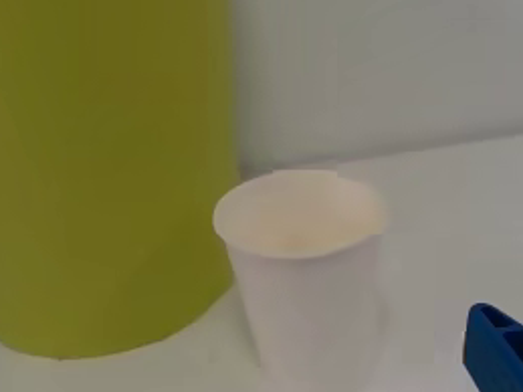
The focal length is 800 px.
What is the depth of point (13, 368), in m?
0.40
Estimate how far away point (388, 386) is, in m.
0.34
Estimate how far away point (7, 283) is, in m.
0.39
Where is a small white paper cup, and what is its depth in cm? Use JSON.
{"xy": [305, 263], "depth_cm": 30.1}
